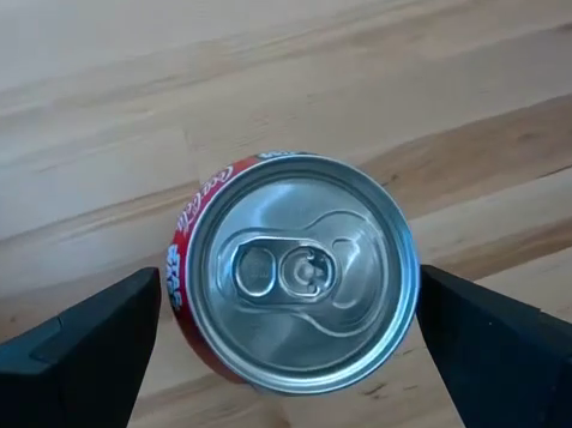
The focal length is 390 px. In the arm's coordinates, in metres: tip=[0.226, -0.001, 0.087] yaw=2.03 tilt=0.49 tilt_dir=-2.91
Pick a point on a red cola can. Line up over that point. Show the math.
Red cola can: pixel (296, 275)
Going straight down, the gripper lands at: (288, 286)
Gap right in the image ≈ -0.001 m
Gap up in the image ≈ 0.003 m
Image right, in the arm's axes = (cos(yaw), sin(yaw)) = (cos(2.03), sin(2.03)) = (-0.443, 0.896)
Image up, in the arm's axes = (-sin(yaw), cos(yaw)) = (-0.896, -0.443)
Move = gap right × image right + gap up × image up = -0.001 × (-0.443, 0.896) + 0.003 × (-0.896, -0.443) = (-0.002, -0.002) m
New position = tip + move = (0.226, -0.001) + (-0.002, -0.002) = (0.224, -0.003) m
Length of the move = √((-0.002)² + (-0.002)²) = 0.003 m
Lined up to begin with (within 0.02 m)? 0.003 < 0.02, so yes
